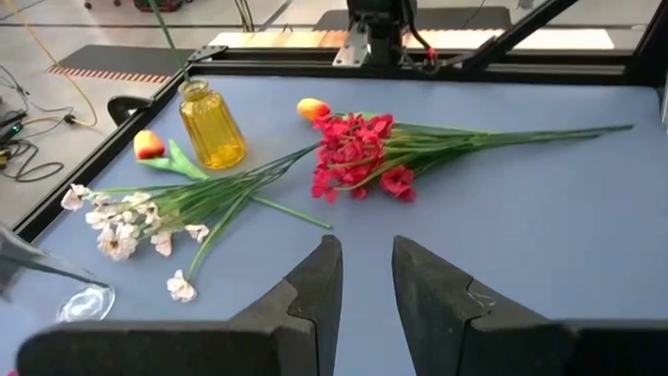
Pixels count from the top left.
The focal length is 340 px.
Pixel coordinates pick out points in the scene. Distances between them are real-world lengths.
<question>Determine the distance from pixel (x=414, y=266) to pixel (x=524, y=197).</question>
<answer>roughly 13.1in</answer>
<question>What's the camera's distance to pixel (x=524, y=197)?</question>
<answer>roughly 14.2in</answer>
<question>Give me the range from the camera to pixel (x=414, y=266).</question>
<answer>roughly 3.2in</answer>
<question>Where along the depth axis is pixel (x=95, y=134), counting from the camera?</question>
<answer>roughly 83.3in</answer>
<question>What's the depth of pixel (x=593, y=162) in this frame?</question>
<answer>roughly 14.9in</answer>
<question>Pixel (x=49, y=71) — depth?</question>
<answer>roughly 110.4in</answer>
